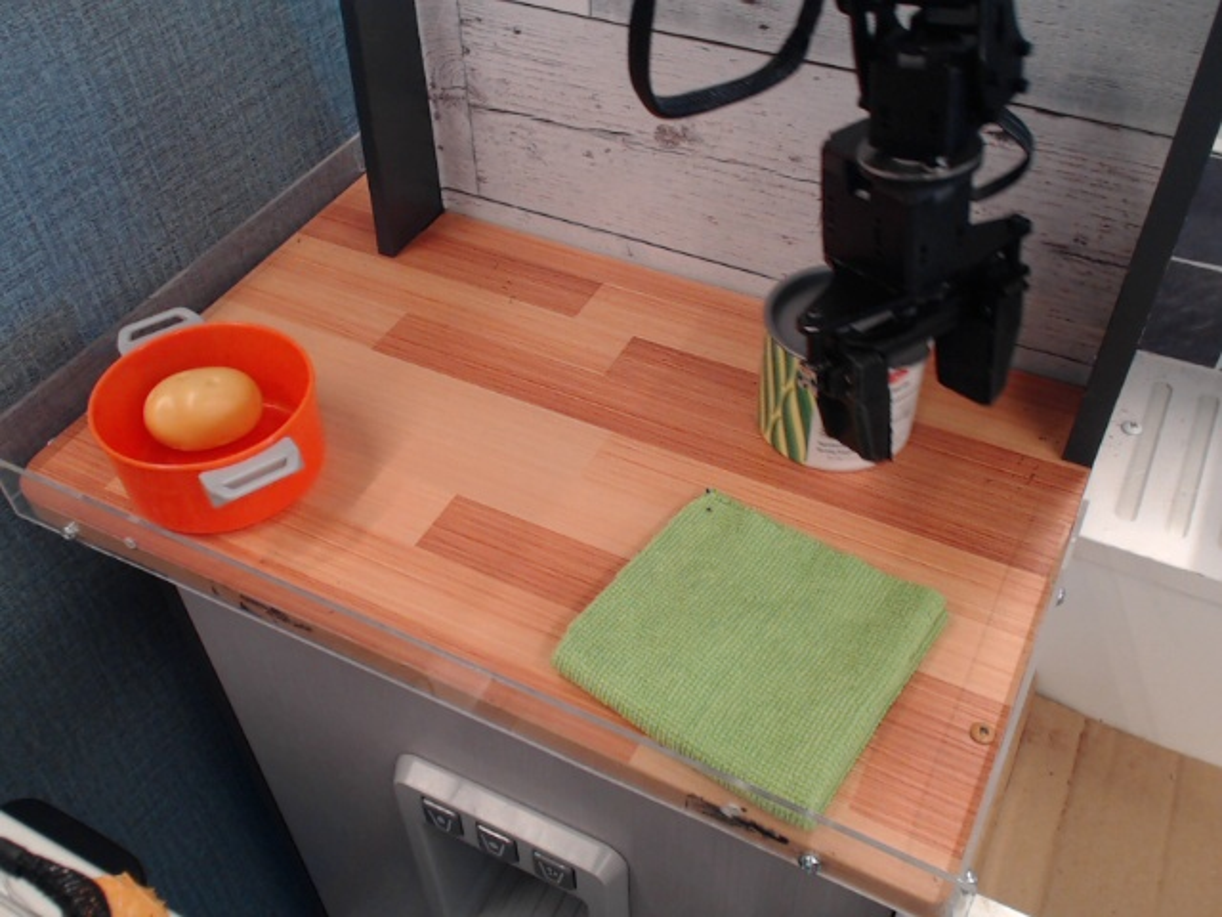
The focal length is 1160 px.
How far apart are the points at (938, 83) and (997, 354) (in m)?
0.119
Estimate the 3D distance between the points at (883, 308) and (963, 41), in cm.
8.7
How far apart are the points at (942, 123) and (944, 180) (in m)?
0.018
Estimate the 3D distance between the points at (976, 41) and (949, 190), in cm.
5.3
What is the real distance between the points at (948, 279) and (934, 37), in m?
0.080
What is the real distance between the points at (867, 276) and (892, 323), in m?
0.020
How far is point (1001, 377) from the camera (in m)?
0.444
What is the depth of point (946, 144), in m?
0.364
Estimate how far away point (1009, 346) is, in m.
0.436
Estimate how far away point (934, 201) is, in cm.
38.0
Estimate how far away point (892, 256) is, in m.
0.396
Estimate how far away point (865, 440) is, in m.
0.420
